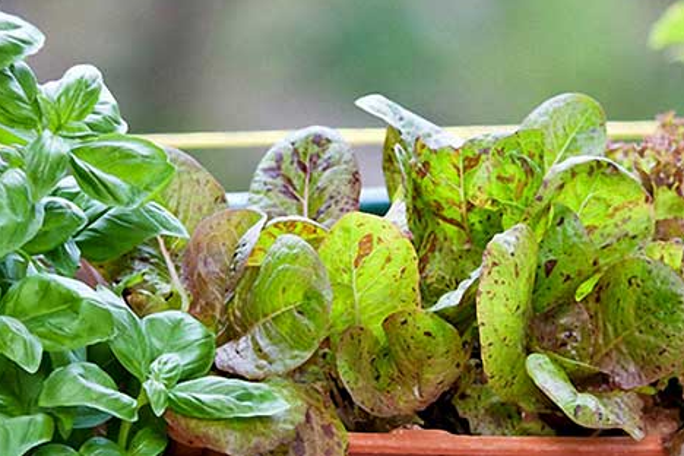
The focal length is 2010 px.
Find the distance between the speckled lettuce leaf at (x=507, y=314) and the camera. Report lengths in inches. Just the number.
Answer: 44.3
